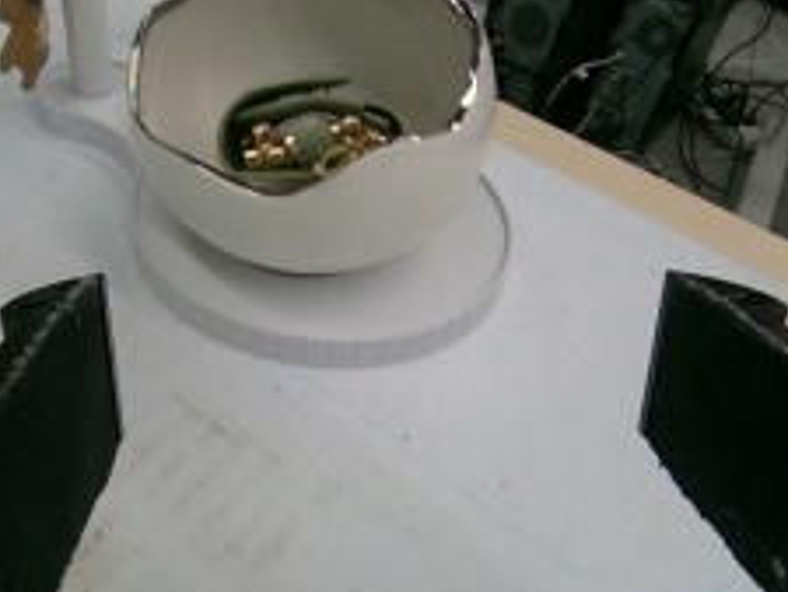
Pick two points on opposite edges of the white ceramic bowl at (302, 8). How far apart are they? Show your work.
True size ≈ 12.5 cm
Edge pixels: (131, 108), (492, 108)
Size in the image = 492 − 131 = 361 px
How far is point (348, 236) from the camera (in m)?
0.258
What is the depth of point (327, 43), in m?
0.314
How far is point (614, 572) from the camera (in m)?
0.244
